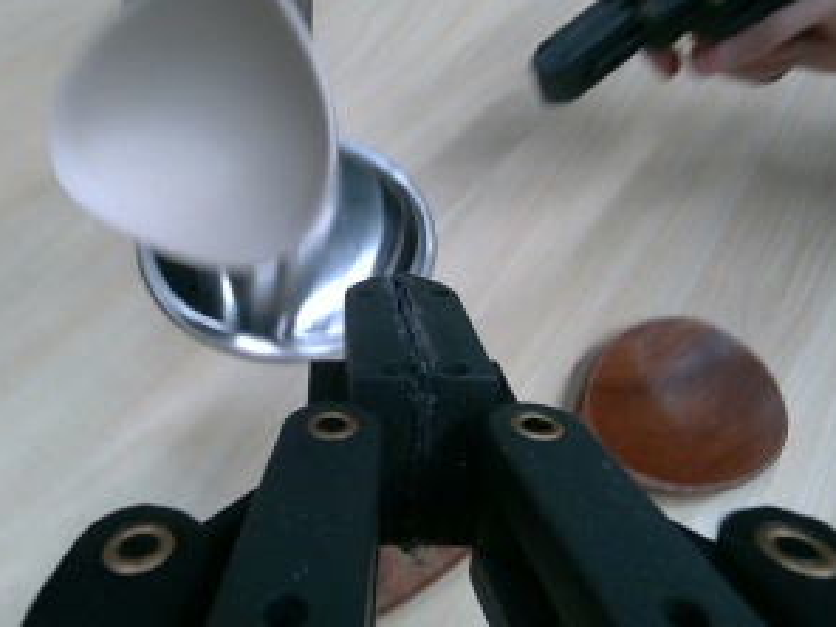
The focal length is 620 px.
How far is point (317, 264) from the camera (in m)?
0.297
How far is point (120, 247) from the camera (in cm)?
30.4
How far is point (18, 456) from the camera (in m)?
0.241
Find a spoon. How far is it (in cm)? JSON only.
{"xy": [193, 131], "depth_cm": 17.1}
